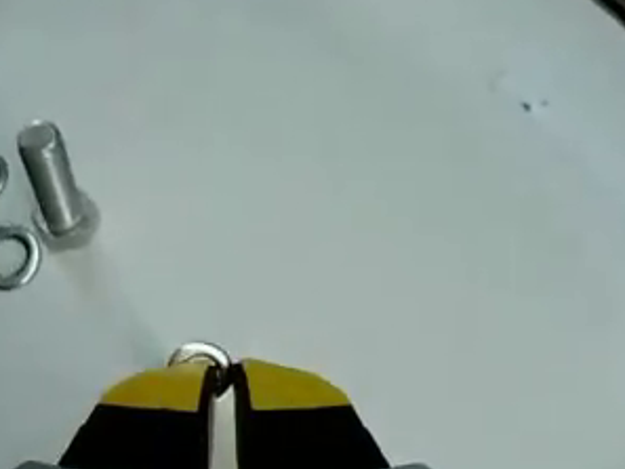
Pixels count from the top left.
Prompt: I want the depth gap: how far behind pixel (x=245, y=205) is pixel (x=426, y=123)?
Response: 3.0 in

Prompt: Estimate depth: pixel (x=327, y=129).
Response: 11.0 in

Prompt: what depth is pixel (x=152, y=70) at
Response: 10.6 in

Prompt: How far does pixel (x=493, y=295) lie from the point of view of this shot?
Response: 9.8 in

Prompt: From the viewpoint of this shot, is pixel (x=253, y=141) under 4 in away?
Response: no

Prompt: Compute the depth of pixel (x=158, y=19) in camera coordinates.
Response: 11.8 in

